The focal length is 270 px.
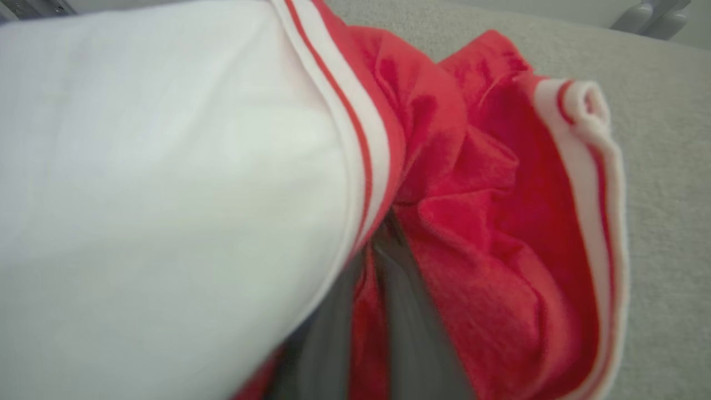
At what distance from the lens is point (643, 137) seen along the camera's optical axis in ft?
0.375

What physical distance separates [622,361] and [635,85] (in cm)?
13.0

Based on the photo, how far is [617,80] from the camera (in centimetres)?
12.8

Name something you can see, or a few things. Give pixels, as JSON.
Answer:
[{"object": "garment", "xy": [477, 221]}]

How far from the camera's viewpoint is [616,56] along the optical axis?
0.453 ft

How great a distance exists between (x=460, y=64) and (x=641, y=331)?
11.4cm

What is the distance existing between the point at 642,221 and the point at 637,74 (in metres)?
0.089

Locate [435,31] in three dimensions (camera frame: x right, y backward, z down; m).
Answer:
(0.041, -0.136, -0.082)

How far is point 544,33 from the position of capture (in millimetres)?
143

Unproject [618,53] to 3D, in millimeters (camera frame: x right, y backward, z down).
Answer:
(144, -140, -76)

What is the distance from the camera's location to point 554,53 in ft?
0.442

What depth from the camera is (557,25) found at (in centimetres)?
15.0

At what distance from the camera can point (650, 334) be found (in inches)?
3.30

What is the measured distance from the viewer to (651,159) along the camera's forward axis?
0.359 feet
